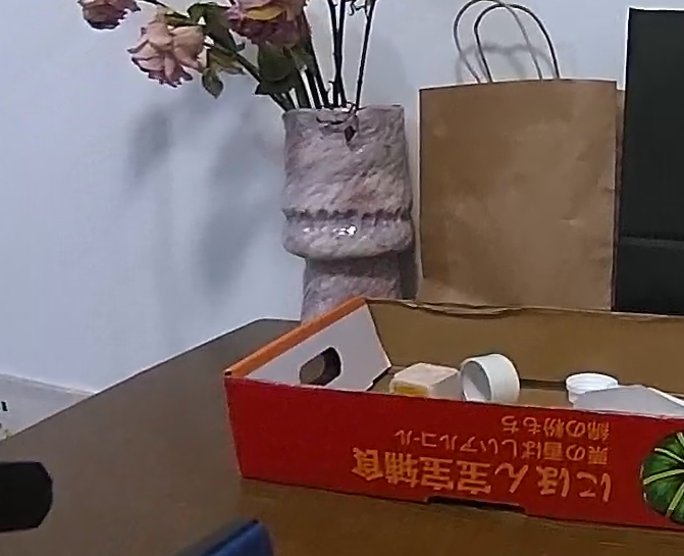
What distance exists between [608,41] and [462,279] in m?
0.29

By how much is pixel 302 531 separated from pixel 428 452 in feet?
0.29

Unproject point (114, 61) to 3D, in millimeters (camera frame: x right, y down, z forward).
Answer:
(-341, -312, 1041)

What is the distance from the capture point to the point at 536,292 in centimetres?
71.7

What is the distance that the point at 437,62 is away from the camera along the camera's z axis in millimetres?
810

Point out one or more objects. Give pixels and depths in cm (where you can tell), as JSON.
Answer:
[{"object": "grey-white block", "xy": [643, 402]}, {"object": "red cardboard box", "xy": [480, 468], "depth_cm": 42.6}, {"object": "brown paper bag", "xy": [521, 193], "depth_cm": 72.0}, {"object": "white ring", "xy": [490, 376]}, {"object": "yellow cube", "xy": [426, 378]}, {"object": "white cap", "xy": [589, 387]}]

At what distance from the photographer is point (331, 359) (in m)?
0.61

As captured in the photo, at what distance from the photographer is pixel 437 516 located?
0.43 metres

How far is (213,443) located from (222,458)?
0.03 m

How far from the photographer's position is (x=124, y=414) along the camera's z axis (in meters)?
0.64

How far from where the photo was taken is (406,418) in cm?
43.8

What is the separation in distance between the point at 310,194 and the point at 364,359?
0.624 ft

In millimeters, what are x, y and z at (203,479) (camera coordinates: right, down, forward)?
(-100, 135, 506)

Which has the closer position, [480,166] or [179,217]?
[480,166]

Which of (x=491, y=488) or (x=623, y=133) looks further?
(x=623, y=133)

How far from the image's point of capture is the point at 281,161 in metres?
0.93

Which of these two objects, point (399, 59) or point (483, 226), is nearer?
point (483, 226)

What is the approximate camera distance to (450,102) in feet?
2.52
